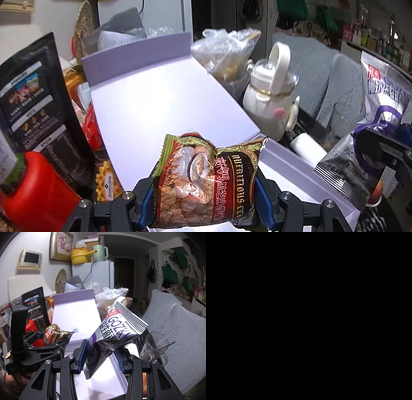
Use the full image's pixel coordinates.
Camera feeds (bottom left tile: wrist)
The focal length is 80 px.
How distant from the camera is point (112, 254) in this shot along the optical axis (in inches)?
101.32

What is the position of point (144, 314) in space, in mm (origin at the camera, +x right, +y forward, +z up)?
(493, 810, 63)

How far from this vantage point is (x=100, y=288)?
2.202 ft

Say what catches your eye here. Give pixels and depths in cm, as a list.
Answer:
- silver-purple foil pouch (113, 334): 7.8 cm

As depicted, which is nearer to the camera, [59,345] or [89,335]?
[59,345]

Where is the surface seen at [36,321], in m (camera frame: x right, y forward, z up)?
(-0.321, 0.299, -0.006)

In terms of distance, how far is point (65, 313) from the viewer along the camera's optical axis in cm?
34.6

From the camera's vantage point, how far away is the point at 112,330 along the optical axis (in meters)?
0.082

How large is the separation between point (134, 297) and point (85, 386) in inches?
151.09

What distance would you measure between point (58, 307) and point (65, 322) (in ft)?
0.367

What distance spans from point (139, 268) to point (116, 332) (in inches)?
142.16

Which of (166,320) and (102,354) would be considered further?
(166,320)

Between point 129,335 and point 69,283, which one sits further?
point 69,283

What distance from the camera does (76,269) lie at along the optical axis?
0.789 meters

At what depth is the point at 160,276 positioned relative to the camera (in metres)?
1.149

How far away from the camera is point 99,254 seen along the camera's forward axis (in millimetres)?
702

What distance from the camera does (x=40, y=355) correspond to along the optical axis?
3.79 inches

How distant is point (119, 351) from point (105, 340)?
28 millimetres
